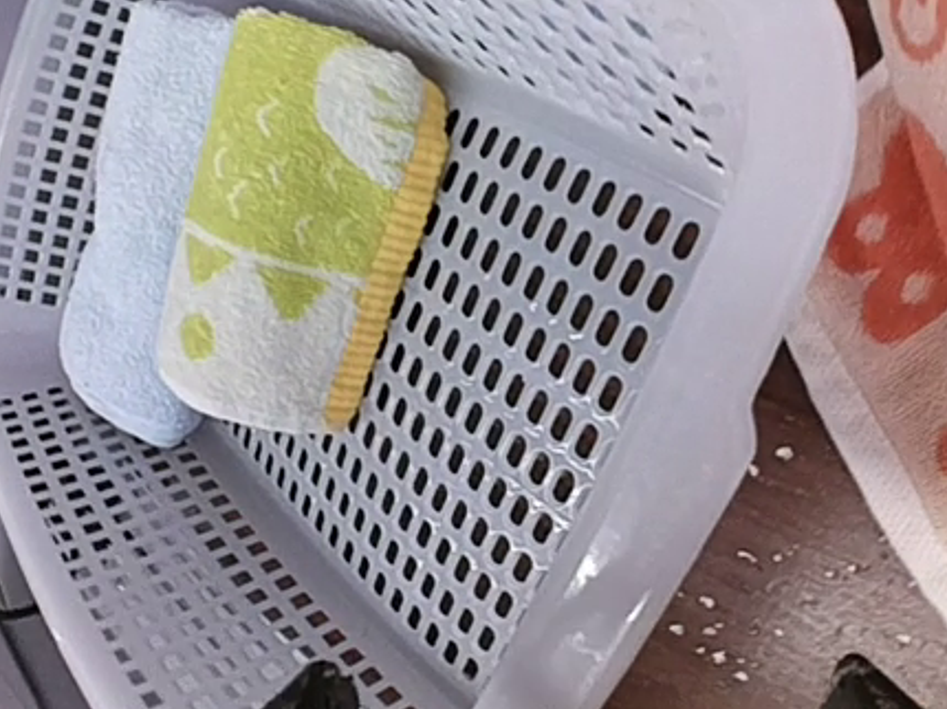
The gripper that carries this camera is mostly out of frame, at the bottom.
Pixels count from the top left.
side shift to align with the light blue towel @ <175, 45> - 15.7 cm left
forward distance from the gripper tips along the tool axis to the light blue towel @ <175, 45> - 20.5 cm
